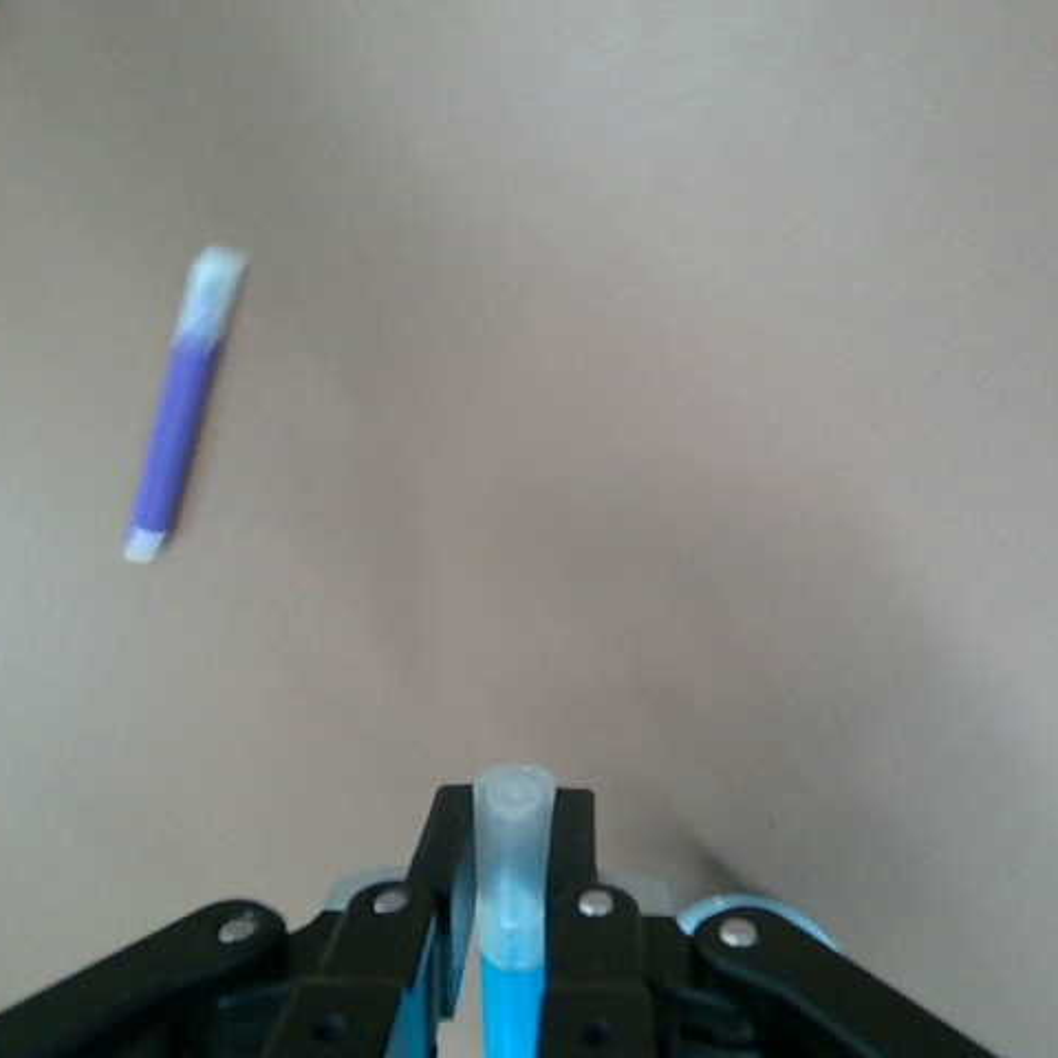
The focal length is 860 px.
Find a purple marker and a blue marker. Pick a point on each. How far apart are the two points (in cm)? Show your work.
Purple marker: pixel (181, 408), depth ≈ 34.6 cm
Blue marker: pixel (505, 992), depth ≈ 15.9 cm
Gap across the image ≈ 20.1 cm
Depth gap = 34.6 - 15.9 = 18.7 cm
Distance = √(gap across the image² + depth gap²) = √(20.1² + 18.7²) = 27.5 cm
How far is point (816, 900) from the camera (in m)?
0.349
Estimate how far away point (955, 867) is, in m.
0.333
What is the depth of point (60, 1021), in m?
0.094
